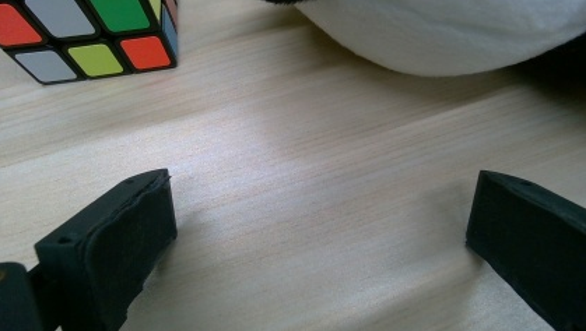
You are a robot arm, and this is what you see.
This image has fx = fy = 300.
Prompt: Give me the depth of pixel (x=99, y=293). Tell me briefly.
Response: Estimated at 2.3 inches.

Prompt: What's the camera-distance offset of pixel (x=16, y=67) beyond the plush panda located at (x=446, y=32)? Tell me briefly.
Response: Something like 2.2 inches.

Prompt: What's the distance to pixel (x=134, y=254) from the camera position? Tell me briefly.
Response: 2.7 inches.

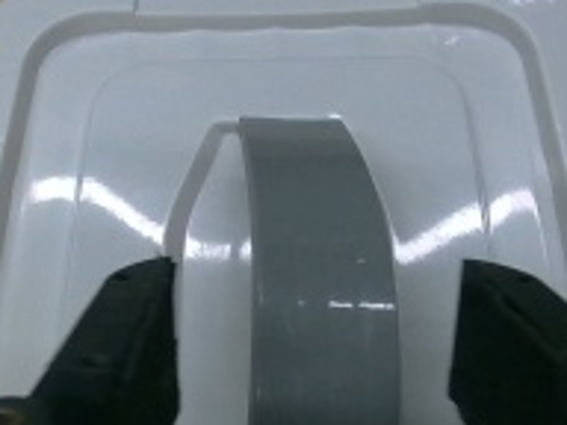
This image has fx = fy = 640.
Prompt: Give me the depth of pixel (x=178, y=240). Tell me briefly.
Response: Estimated at 6.3 inches.

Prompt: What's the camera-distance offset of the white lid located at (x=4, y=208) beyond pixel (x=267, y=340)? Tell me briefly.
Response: Something like 2.2 inches.

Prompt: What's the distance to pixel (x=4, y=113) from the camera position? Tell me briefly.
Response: 6.7 inches.

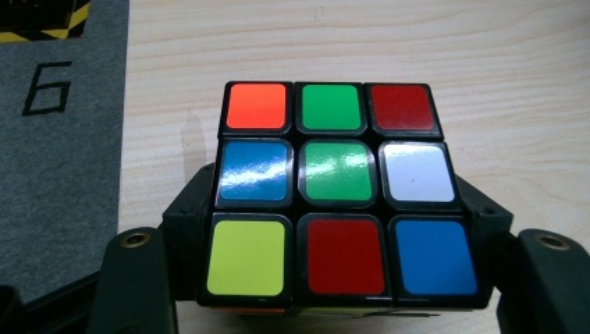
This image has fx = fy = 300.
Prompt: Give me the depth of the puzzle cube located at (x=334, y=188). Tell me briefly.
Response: Estimated at 2.8 inches.

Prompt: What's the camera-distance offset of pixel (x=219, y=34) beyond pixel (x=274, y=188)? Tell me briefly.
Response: Something like 4.0 inches.

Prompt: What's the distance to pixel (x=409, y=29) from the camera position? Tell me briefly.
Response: 7.3 inches.

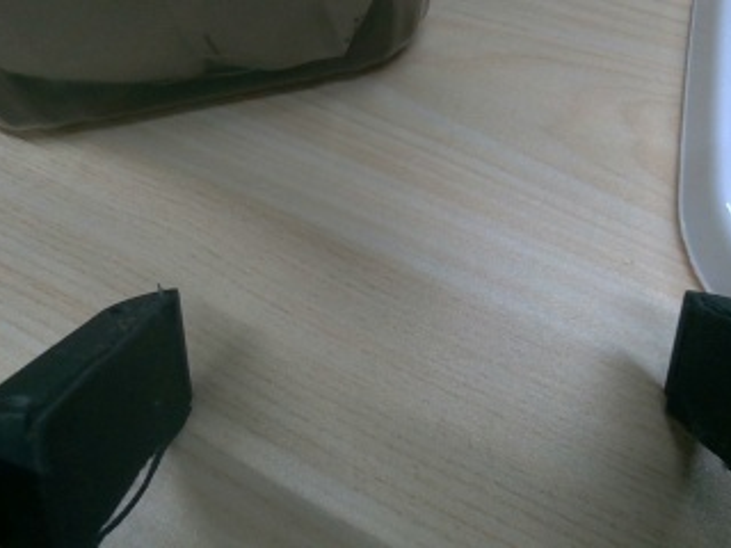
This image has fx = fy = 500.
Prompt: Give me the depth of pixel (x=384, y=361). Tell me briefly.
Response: Estimated at 3.9 inches.

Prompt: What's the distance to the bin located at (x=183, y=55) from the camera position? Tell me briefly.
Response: 4.4 inches.

